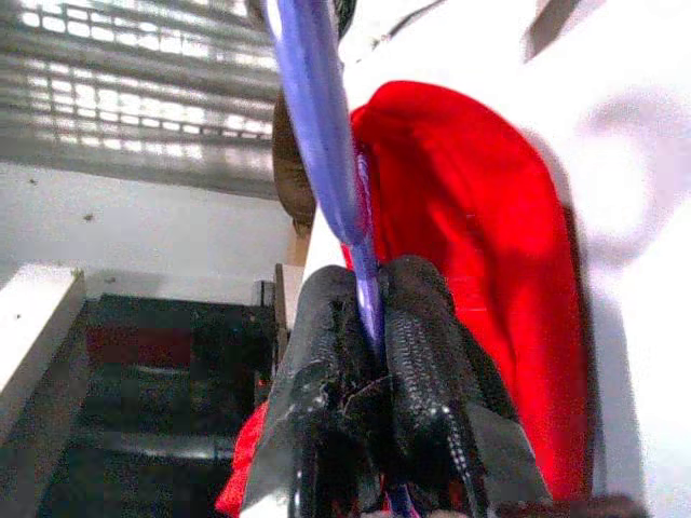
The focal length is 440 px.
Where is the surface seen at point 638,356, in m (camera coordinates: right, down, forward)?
(0.094, 0.033, 0.139)

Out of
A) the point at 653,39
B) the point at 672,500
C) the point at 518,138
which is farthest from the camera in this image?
the point at 518,138

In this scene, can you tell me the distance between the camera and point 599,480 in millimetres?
148

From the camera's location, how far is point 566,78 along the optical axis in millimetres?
189

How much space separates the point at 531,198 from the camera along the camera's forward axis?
0.613 ft

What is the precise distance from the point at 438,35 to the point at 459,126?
15.6 cm

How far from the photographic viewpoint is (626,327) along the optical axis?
0.145 metres

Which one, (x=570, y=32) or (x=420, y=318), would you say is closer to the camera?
(x=420, y=318)

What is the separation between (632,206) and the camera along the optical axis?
0.149m

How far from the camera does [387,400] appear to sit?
64mm

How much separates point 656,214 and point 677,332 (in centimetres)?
3.8

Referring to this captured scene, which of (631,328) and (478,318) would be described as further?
(478,318)

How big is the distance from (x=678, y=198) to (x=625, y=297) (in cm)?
3.5

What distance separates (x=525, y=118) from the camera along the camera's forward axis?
21.1cm

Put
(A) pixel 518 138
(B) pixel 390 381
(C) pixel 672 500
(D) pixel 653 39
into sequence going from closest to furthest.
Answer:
1. (B) pixel 390 381
2. (C) pixel 672 500
3. (D) pixel 653 39
4. (A) pixel 518 138

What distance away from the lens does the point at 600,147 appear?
0.166 metres

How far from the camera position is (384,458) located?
0.203 feet

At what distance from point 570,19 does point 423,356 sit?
19.7 centimetres

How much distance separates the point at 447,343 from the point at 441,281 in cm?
1.9

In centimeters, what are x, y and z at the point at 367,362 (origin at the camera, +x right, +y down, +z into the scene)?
(0.3, 1.7, 6.8)

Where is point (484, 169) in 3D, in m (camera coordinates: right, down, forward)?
(0.066, -0.040, 0.208)

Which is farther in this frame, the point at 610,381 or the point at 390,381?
the point at 610,381
